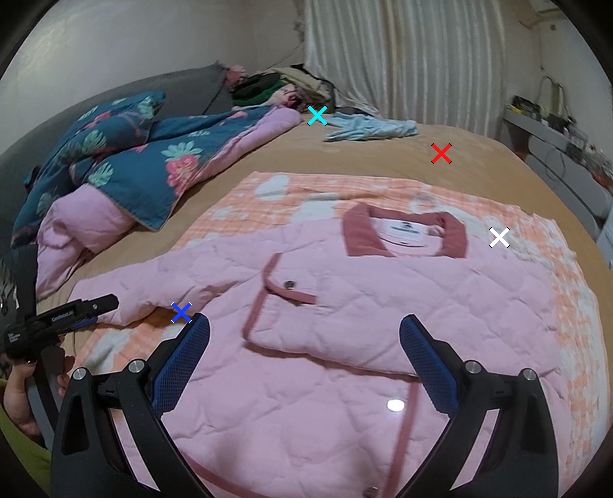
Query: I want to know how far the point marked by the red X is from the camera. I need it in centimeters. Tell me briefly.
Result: Around 78.1 cm.
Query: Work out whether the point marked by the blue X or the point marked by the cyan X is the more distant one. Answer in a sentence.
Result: The point marked by the cyan X lies farther out.
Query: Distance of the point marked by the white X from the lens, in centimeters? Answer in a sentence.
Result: I'd say 38.0 cm.
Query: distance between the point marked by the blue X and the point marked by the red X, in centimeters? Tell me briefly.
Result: Best guess: 100.6 cm.
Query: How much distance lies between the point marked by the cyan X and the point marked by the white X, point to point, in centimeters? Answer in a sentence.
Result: My estimate is 147.7 cm.
